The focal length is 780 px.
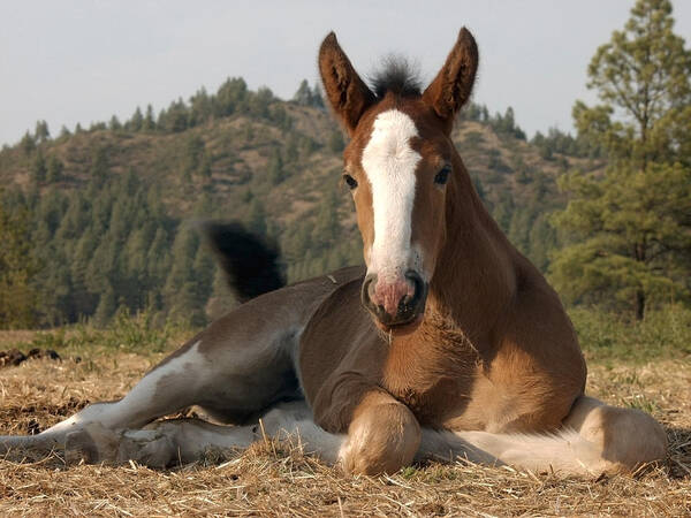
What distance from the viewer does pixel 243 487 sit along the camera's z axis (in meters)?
3.16

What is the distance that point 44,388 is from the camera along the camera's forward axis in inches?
241

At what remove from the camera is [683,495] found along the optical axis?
118 inches

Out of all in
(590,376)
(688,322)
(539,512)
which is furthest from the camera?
(688,322)

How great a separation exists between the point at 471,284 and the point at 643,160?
27.7 m

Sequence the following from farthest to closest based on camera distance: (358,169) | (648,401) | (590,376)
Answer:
(590,376)
(648,401)
(358,169)

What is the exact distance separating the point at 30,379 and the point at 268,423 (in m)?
2.90

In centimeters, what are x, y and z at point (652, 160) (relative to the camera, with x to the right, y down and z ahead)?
(1147, -368, 2922)

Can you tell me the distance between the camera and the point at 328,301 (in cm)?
536

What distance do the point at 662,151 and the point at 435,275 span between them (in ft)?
91.2

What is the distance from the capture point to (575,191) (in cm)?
2953

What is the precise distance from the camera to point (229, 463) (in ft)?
12.1

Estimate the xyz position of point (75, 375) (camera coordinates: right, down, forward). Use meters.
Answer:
(-2.43, 1.05, 7.05)

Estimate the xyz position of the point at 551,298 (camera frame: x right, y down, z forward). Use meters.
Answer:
(1.08, 0.21, 4.10)

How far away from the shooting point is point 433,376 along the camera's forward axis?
3.82m

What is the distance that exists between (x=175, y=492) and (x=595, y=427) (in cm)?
192

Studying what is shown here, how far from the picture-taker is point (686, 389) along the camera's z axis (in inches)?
252

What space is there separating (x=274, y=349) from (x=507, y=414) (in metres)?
1.98

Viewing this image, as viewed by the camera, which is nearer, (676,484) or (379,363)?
(676,484)

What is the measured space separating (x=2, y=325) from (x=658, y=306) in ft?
84.1

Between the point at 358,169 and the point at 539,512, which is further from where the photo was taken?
the point at 358,169

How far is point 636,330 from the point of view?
13.0 meters

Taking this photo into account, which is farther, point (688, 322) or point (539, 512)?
point (688, 322)
